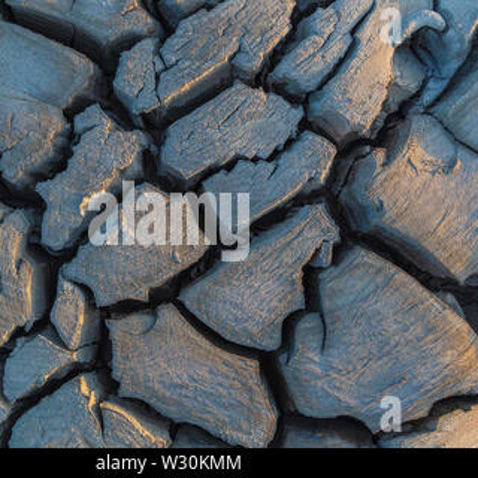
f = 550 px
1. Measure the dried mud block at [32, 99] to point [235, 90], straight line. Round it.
19 cm.
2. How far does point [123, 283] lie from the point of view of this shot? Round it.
50 cm.
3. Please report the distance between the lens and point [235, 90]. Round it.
50 cm.
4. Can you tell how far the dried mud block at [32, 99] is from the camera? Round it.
52 cm.
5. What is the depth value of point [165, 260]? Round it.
49 cm.
